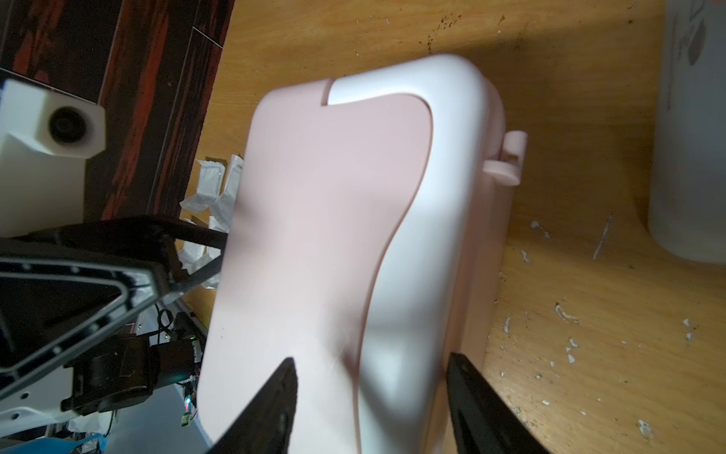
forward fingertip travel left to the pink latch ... 3.0 cm.
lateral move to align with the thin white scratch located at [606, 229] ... 16.9 cm to the right.
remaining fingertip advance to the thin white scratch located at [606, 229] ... 9.9 cm.
